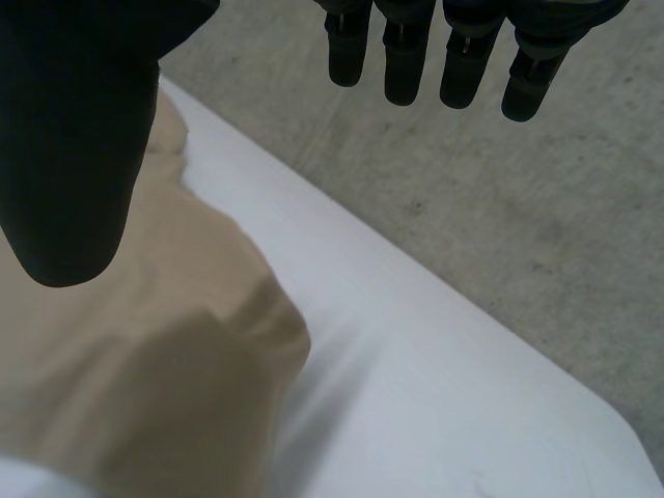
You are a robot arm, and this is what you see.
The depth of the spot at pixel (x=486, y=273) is 0.649 meters.
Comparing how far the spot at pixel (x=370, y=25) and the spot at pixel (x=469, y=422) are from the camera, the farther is the spot at pixel (x=370, y=25).
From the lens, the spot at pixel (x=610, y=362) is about 0.607 meters away.
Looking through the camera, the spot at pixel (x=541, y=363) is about 0.604 meters away.
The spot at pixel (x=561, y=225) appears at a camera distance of 0.594 meters.
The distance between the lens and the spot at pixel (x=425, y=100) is 0.629 meters.
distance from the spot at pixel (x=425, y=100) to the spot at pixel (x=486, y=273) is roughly 0.287 meters
